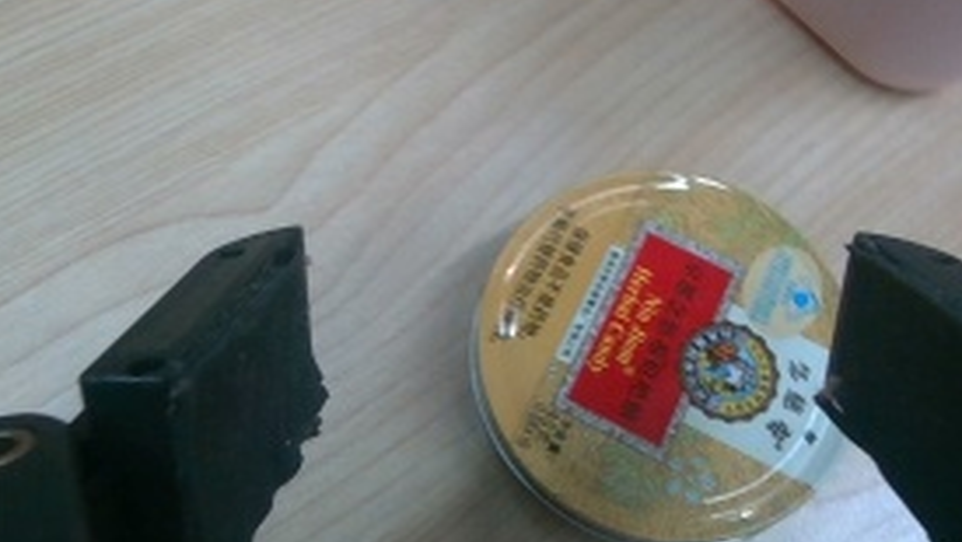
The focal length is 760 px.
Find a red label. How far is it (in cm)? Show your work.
Position in the image: (676, 281)
Endpoints: (611, 421), (695, 252)
Span in the image = sqrt((695 - 611)**2 + (421 - 252)**2) = 189 px
Physical span ~ 3.6 cm
Distance = focal length * physical span / span in the image = 760 * 3.6 / 189 = 14.5 cm
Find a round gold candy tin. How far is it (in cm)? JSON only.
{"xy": [655, 333], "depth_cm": 13.9}
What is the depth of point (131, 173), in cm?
17.4
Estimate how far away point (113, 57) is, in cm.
18.6
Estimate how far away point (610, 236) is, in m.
0.146
